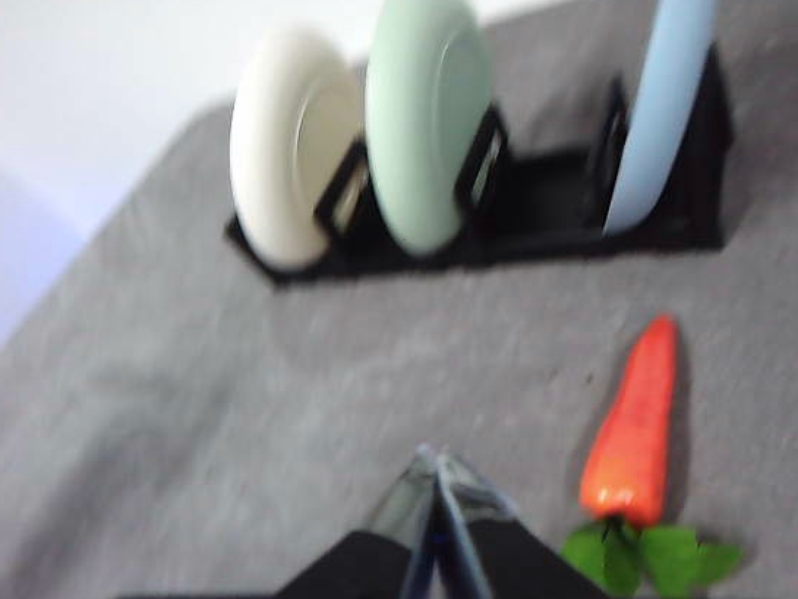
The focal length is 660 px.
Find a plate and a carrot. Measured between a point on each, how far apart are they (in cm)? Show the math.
Plate: at (297, 117), depth ~ 47.6 cm
Carrot: at (625, 467), depth ~ 32.6 cm
Gap across the image ~ 29.5 cm
Depth gap = 47.6 - 32.6 = 15.0 cm
Straight-line distance = sqrt(gap across the image**2 + depth gap**2) = sqrt(29.5**2 + 15.0**2) = 33.1 cm
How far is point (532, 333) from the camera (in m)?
0.45
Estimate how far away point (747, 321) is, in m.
0.38
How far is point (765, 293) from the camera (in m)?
0.39
